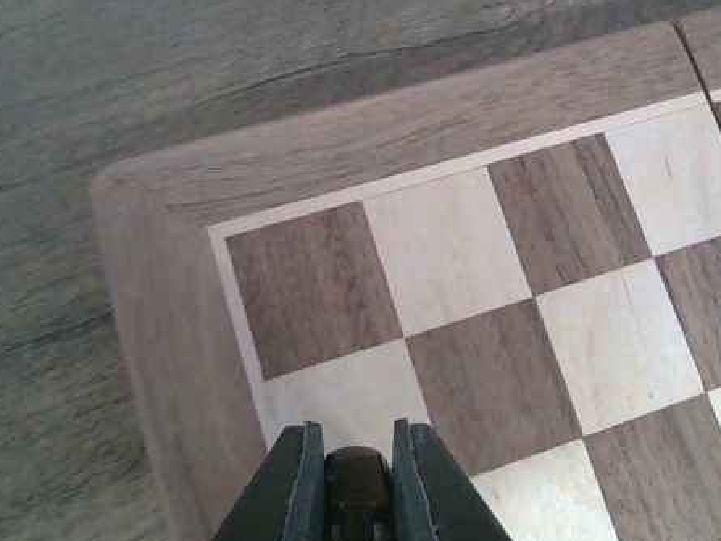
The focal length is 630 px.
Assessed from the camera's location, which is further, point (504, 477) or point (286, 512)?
point (504, 477)

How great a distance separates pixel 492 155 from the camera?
0.464 feet

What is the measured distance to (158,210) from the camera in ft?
0.434

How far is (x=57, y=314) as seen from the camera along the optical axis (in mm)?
151

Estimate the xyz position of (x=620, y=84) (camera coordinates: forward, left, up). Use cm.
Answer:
(14.7, -6.2, 4.4)

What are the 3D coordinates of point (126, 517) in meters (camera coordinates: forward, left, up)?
(0.146, 0.053, -0.056)

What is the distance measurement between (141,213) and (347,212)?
0.044 meters

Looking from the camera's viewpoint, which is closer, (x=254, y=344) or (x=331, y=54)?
(x=254, y=344)

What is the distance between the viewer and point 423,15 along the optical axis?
0.174m

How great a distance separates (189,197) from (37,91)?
0.203 ft

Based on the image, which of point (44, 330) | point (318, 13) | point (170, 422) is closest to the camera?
point (170, 422)

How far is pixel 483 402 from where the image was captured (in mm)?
133

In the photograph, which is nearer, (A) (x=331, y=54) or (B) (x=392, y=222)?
(B) (x=392, y=222)

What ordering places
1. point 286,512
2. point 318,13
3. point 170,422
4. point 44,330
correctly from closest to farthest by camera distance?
point 286,512 < point 170,422 < point 44,330 < point 318,13

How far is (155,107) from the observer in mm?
162

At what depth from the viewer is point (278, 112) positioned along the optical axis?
165mm

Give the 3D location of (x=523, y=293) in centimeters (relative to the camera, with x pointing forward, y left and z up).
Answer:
(13.7, -3.5, -0.5)

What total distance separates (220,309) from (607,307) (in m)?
0.083

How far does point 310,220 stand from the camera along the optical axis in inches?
5.32

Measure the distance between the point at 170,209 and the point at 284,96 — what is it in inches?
2.02

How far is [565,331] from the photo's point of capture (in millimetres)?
137

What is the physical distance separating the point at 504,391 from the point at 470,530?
0.241ft
